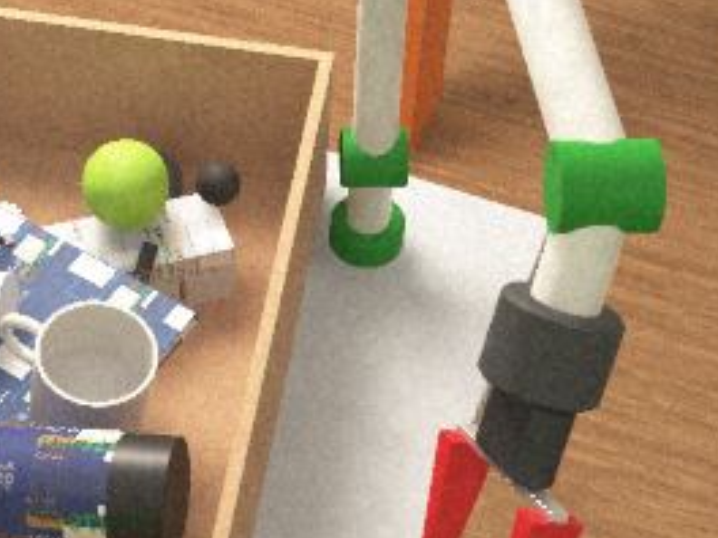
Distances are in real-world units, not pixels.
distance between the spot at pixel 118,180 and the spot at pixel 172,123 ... 0.17 meters.
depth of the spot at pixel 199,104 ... 1.53 meters.
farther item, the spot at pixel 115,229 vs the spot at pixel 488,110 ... The spot at pixel 488,110.
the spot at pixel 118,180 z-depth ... 1.40 meters.
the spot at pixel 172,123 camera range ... 1.56 meters.
